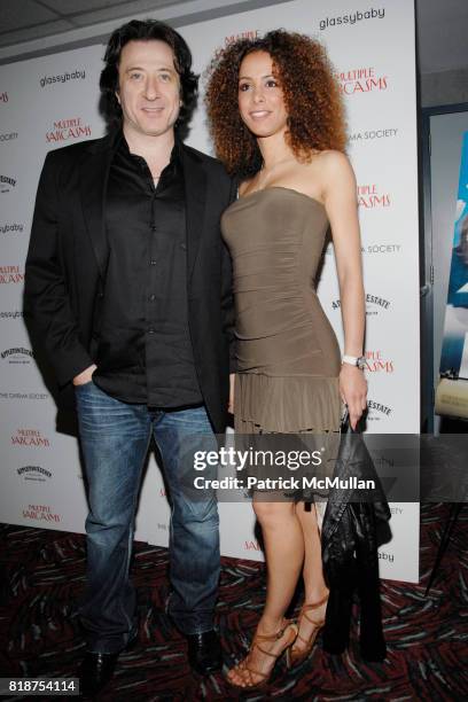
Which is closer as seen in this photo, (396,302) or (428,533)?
(396,302)

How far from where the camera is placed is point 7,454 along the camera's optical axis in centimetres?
336

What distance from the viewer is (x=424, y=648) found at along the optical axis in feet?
6.88

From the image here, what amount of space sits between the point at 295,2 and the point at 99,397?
6.30ft

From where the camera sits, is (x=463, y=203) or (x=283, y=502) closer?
(x=283, y=502)

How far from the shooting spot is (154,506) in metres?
3.02

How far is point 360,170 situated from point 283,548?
161 centimetres

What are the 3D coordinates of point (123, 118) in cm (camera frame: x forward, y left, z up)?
(202, 39, 82)

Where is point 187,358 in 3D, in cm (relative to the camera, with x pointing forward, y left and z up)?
(193, 16, -3)

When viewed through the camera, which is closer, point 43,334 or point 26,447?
point 43,334

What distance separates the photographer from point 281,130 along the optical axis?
6.43 ft

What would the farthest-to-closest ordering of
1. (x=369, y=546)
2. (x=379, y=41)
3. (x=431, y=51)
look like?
(x=431, y=51), (x=379, y=41), (x=369, y=546)

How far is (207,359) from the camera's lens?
1928 millimetres

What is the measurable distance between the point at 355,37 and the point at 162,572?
256 cm

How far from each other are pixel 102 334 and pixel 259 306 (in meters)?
0.54

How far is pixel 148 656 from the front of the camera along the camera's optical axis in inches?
82.6

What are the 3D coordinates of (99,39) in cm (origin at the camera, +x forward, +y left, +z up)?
(291, 68, 158)

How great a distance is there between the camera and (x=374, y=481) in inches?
74.1

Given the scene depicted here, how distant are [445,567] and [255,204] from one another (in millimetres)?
1953

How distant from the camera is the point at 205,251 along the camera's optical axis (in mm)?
1925

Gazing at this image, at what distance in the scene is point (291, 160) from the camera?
192 cm

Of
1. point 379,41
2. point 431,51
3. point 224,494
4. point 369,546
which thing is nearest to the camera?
point 369,546

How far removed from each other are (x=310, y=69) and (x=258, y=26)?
0.86 meters
